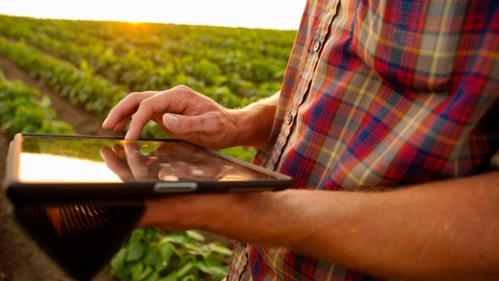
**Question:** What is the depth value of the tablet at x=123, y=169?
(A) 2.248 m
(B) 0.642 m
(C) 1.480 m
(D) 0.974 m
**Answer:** (B) 0.642 m

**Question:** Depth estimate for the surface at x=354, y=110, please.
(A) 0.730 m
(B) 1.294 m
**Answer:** (A) 0.730 m

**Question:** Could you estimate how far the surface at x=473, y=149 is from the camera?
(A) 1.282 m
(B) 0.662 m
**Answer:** (B) 0.662 m

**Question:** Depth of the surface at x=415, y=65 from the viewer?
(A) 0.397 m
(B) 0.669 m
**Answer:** (B) 0.669 m

